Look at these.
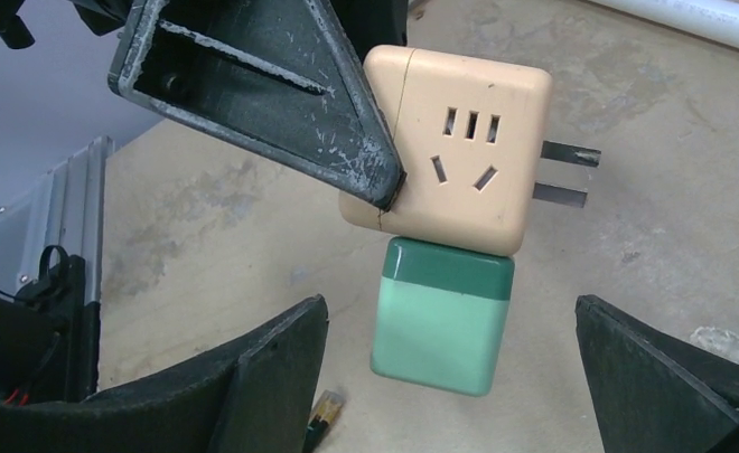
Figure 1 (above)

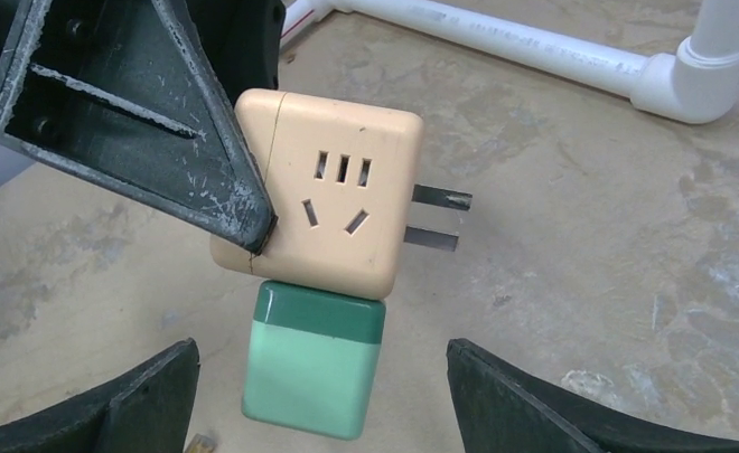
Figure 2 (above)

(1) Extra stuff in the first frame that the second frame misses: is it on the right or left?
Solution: left
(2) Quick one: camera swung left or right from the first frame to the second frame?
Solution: right
